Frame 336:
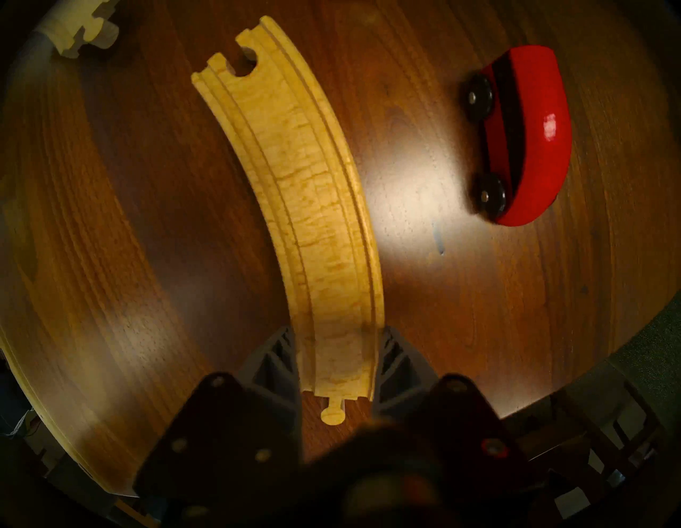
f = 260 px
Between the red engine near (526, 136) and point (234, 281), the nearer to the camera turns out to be the red engine near (526, 136).
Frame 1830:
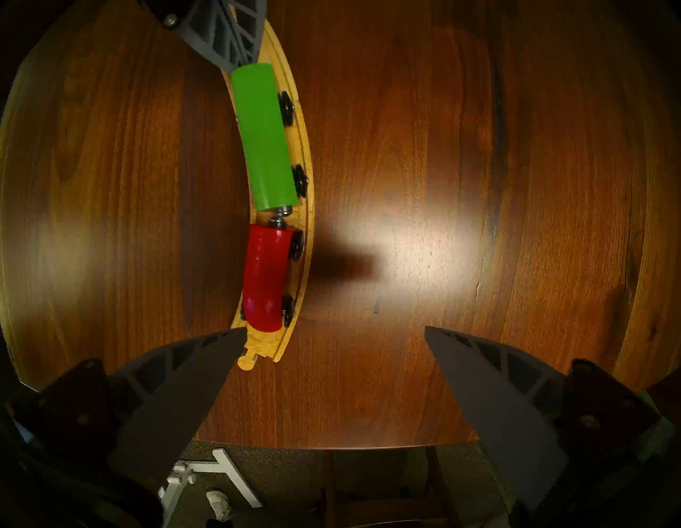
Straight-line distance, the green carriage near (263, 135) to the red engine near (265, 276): 7.0 centimeters.
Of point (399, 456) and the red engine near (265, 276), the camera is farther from point (399, 456).
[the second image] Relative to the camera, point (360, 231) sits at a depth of 17.4 centimeters.
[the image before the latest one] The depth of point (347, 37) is 10.1 centimeters.
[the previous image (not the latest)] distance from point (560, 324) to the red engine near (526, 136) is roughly 11.7 centimeters
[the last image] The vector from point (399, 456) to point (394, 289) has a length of 134.9 centimeters.
